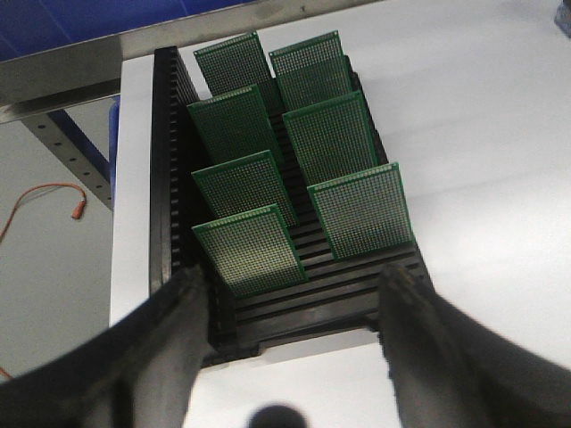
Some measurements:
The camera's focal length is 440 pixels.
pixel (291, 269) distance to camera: 32cm
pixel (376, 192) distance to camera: 29cm
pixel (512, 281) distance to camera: 33cm
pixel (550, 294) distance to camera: 32cm
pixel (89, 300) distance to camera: 119cm
